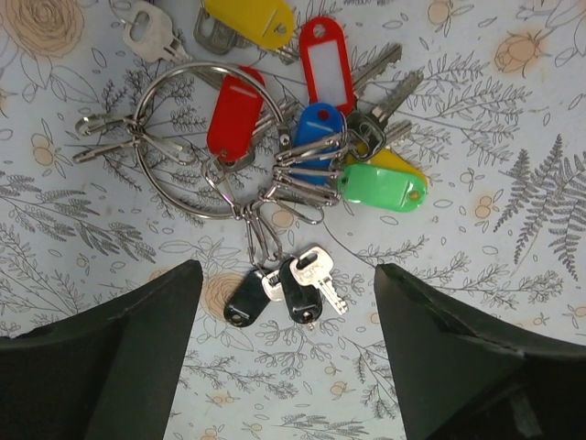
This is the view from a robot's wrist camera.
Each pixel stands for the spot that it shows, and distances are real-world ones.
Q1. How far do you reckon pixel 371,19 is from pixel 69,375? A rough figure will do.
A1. 0.18 m

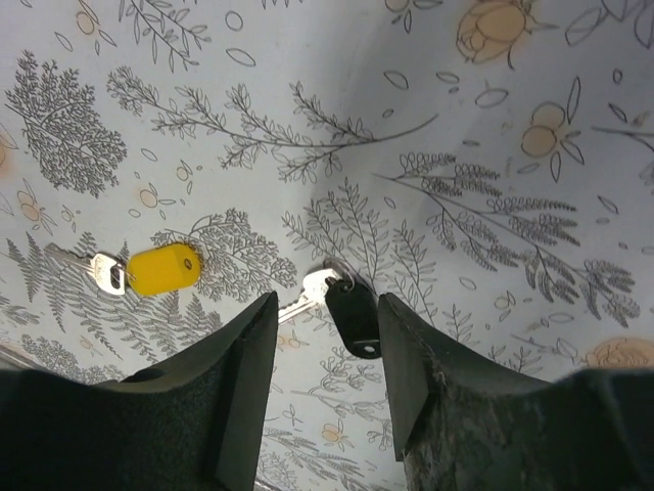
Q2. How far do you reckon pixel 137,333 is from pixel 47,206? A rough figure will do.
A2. 0.09 m

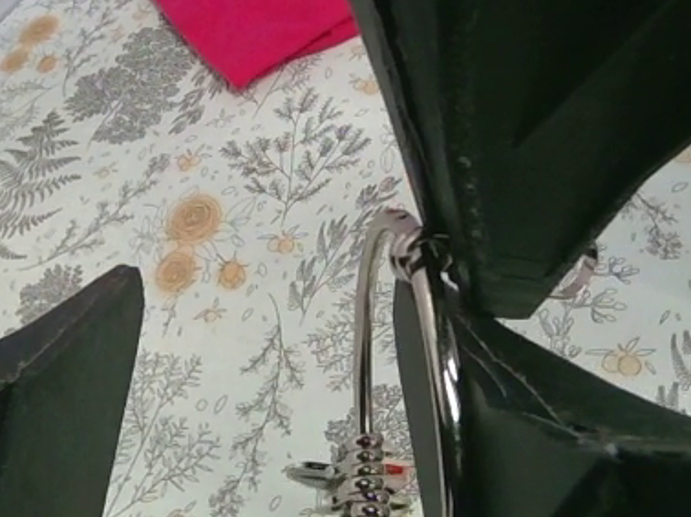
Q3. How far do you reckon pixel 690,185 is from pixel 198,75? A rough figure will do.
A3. 0.35 m

